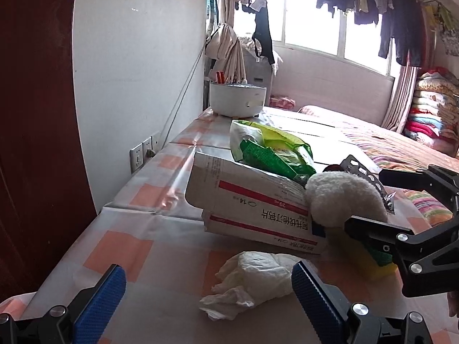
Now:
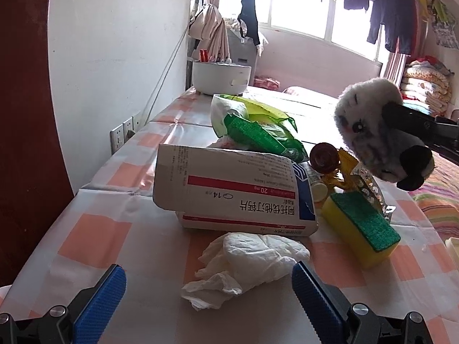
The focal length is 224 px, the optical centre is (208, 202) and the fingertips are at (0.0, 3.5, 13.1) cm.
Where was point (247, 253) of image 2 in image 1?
[260, 271]
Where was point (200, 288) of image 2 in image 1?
[216, 301]
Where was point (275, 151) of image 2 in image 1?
[287, 176]
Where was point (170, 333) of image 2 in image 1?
[187, 341]
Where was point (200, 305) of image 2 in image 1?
[216, 316]
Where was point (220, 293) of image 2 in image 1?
[234, 306]
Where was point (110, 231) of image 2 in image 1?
[133, 247]
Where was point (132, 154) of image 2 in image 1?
[153, 176]
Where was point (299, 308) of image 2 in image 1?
[302, 313]
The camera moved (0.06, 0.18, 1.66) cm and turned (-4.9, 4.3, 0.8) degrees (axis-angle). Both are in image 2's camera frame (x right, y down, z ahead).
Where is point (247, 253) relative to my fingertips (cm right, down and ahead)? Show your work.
Match in image 1: (260, 271)
Lens distortion: small
Corrected for the turn = (260, 271) rotated by (4.9, -4.3, -0.8) degrees = (242, 249)
Shift in x = 242 - 247 = -5 px, too small to triangulate
Depth by eye ≈ 14.0 cm
Right of the camera = (x - centre x) * depth / focal length = (247 - 208) * 14.0 / 224 = 2.4 cm
Down from the camera = (y - centre y) * depth / focal length = (253 - 202) * 14.0 / 224 = 3.2 cm
Offset = (right, down, depth) - fingertips = (2.4, 3.2, 14.0) - (0.0, 3.5, 13.1) = (2.4, -0.3, 0.9) cm
Would closing now pinch that exact spot? maybe
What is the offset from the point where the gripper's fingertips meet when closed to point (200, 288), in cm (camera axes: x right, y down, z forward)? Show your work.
Match in image 1: (216, 301)
Lens distortion: small
Corrected for the turn = (216, 301) rotated by (4.9, -4.3, -0.8) degrees = (200, 279)
Shift in y = 279 - 288 = -9 px, too small to triangulate
Depth by eye ≈ 14.5 cm
Right of the camera ≈ -0.5 cm
Down from the camera ≈ 5.9 cm
Offset = (right, down, depth) - fingertips = (-0.5, 5.9, 14.5) - (0.0, 3.5, 13.1) = (-0.5, 2.4, 1.4) cm
Would closing now pinch that exact spot? no
